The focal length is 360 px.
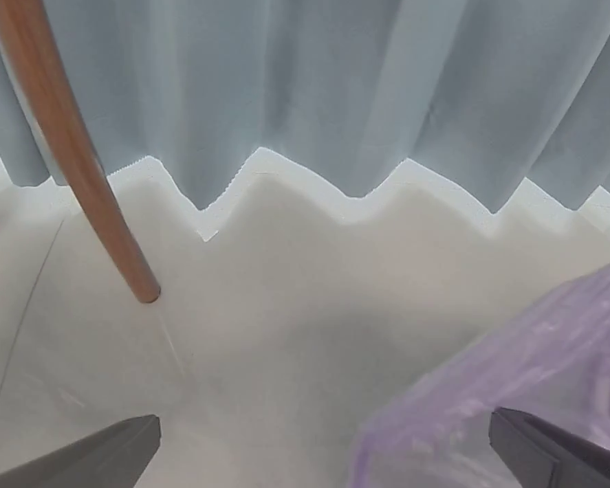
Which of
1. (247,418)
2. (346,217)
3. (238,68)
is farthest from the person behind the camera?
(346,217)

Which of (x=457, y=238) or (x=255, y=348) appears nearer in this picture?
(x=255, y=348)

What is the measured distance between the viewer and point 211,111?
1.142ft

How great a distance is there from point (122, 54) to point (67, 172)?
0.210 metres

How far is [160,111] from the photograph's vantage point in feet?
1.120

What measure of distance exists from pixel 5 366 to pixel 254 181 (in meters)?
0.371

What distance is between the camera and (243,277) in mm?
392

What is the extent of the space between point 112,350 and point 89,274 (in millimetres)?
99

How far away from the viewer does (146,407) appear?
0.976ft

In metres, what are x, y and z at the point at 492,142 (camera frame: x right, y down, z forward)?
(0.239, -0.130, 0.414)

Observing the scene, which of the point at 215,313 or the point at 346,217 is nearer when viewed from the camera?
the point at 215,313

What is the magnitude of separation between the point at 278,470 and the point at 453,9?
19.15 inches

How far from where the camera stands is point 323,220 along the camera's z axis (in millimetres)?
454

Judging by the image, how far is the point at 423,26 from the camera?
0.974 ft

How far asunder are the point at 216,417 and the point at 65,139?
25.5cm

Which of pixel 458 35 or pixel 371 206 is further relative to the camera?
pixel 371 206

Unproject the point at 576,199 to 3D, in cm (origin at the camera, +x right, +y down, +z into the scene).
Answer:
(42.6, -6.9, 47.1)

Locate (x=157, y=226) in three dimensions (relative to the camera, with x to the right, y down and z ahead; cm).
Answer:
(-17.9, -2.1, 41.7)

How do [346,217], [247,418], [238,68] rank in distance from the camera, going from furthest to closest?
[346,217] > [238,68] > [247,418]

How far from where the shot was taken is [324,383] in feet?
1.083

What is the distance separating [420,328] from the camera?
0.377 meters

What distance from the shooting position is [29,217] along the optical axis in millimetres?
401

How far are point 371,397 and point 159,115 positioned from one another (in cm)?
37.1
